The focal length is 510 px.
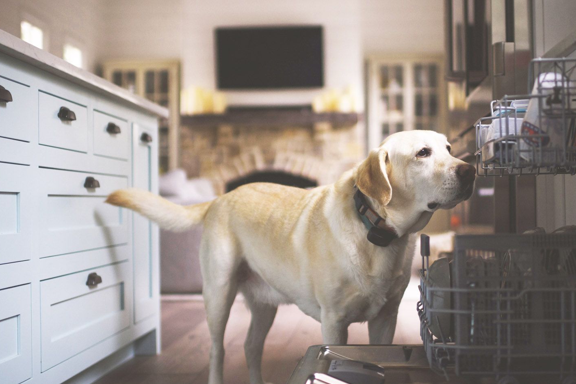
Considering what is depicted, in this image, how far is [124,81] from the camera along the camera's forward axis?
7.39 meters

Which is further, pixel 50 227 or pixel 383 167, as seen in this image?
pixel 50 227

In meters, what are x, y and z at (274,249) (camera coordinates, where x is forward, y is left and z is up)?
(1.53, 0.04, -0.17)

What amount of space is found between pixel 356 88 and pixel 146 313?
16.0 feet

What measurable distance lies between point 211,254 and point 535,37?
4.16ft

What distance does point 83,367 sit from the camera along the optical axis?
1712mm

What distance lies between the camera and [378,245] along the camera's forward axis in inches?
49.5

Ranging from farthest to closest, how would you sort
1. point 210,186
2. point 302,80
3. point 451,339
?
point 302,80 > point 210,186 > point 451,339

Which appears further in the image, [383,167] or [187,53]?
[187,53]

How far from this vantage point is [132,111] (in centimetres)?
218

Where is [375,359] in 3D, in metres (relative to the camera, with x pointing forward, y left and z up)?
(1.11, -0.19, -0.36)

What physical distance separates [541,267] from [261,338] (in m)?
1.12

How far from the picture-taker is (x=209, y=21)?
6965mm

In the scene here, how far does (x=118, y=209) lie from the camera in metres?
2.00

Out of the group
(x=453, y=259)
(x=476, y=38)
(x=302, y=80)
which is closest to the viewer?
(x=453, y=259)

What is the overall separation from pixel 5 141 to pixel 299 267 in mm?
830

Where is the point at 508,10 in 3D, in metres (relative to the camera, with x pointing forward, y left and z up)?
(1.72, -0.76, 0.63)

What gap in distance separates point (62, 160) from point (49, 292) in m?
0.40

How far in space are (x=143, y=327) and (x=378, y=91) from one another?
17.6ft

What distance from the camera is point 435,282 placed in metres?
0.91

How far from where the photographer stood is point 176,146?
7218 mm

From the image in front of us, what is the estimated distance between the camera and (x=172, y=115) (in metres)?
7.19

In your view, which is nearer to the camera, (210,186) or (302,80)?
(210,186)
